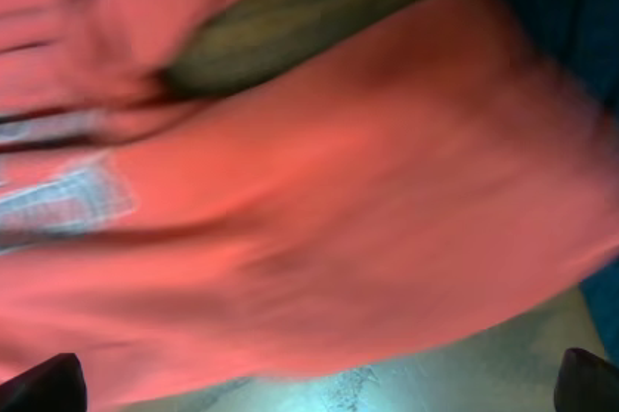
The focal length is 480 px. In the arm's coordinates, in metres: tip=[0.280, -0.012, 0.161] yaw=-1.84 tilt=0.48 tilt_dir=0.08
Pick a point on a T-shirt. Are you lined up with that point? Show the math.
T-shirt: at (299, 226)
Spot straight below the gripper: (371, 284)
Error right in the image ≈ -0.042 m
Error up in the image ≈ 0.031 m
Image right, in the arm's axes = (cos(yaw), sin(yaw)) = (cos(-1.84), sin(-1.84)) = (-0.266, -0.964)
Image up, in the arm's axes = (-sin(yaw), cos(yaw)) = (0.964, -0.266)
Move = error right × image right + error up × image up = -0.042 × (-0.266, -0.964) + 0.031 × (0.964, -0.266) = (0.041, 0.032) m
New position = tip + move = (0.280, -0.012) + (0.041, 0.032) = (0.321, 0.020) m
Length of the move = √(0.041² + 0.032²) = 0.052 m
Lined up (within 0.02 m)? 0.052 ≥ 0.02, so no
